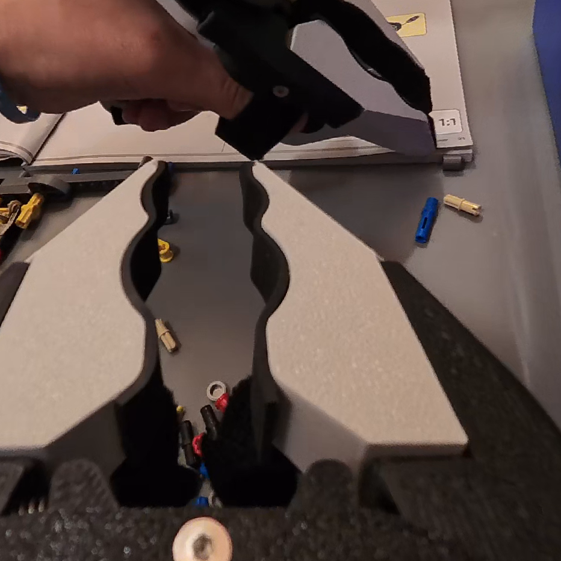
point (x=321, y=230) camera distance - 104 millimetres
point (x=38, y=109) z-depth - 189 millimetres
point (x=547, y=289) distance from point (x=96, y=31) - 199 millimetres
